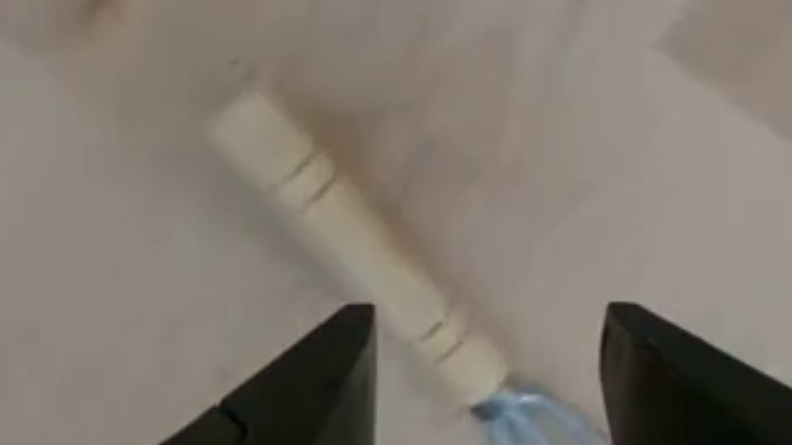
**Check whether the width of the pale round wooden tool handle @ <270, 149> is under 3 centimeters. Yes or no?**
yes

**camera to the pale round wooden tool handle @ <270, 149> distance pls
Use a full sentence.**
The depth of the pale round wooden tool handle @ <270, 149> is 190 millimeters.

